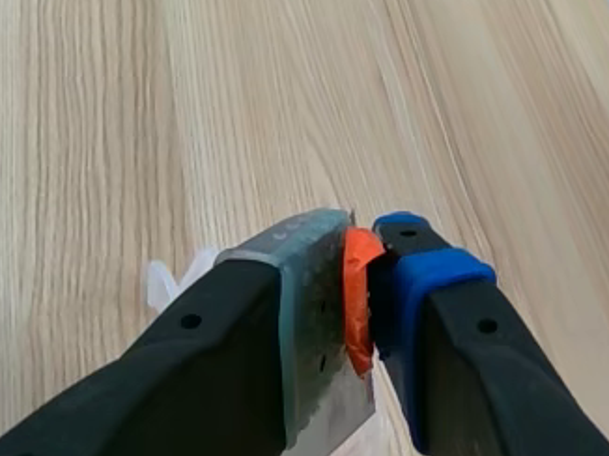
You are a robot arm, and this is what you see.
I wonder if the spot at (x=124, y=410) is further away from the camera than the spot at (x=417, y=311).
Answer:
no
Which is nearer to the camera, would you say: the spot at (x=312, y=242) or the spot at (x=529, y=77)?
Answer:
the spot at (x=312, y=242)
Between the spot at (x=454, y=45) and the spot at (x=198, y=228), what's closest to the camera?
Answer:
the spot at (x=198, y=228)
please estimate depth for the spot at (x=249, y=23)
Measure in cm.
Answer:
49.5 cm
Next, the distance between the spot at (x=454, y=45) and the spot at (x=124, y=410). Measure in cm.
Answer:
50.0 cm
